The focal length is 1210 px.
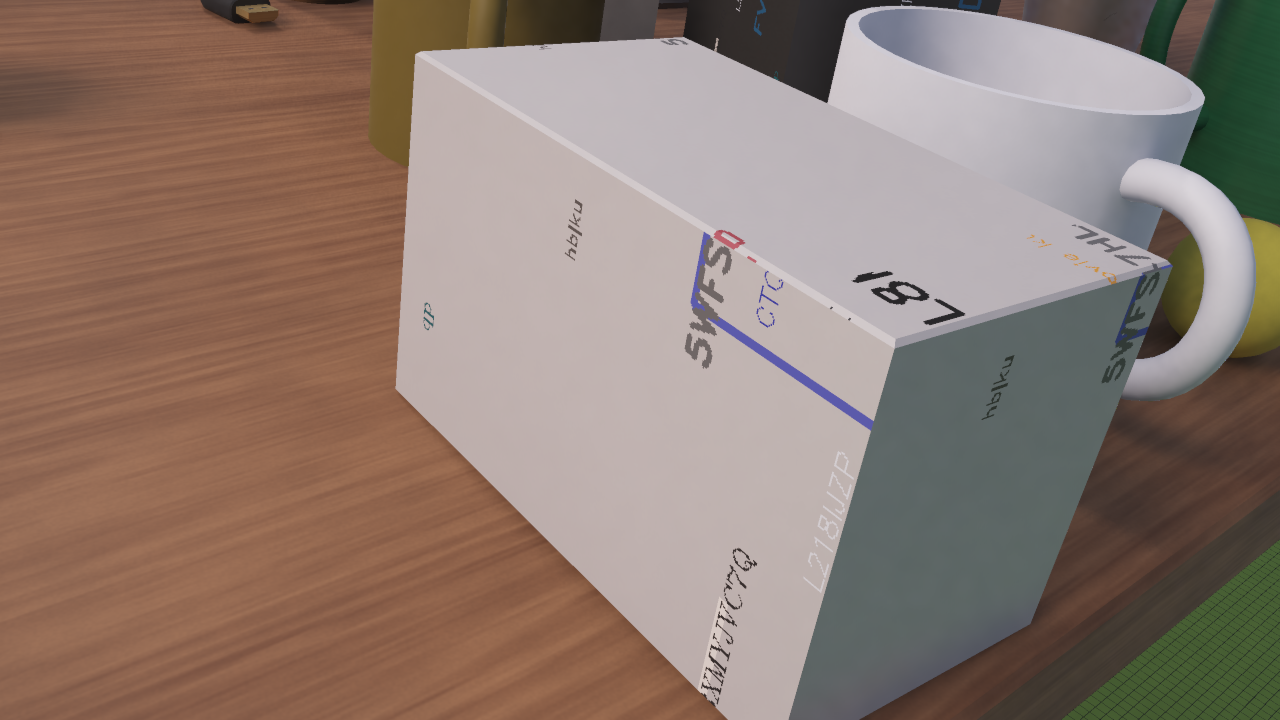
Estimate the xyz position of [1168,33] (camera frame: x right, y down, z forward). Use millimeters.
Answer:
(197, -122, 453)

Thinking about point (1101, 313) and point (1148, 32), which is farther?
point (1148, 32)

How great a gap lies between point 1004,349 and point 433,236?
4.67 inches

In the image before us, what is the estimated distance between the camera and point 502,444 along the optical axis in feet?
0.778

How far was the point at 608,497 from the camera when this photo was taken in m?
0.212

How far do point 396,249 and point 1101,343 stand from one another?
0.660ft

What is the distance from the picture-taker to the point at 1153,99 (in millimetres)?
313

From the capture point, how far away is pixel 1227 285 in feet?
0.834

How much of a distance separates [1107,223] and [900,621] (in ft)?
0.425

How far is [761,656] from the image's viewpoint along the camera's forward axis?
0.187 m

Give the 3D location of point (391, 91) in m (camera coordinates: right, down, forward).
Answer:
(-0.078, -0.084, 0.380)

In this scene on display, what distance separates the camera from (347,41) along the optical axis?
1.628 feet

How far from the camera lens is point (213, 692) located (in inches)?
7.37

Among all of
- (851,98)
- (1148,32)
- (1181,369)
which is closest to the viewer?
(1181,369)

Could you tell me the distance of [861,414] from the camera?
16.0 cm

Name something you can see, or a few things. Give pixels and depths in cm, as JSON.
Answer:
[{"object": "box", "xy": [757, 361], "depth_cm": 17.4}]

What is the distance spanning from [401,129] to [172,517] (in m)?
0.190

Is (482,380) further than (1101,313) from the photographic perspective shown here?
Yes
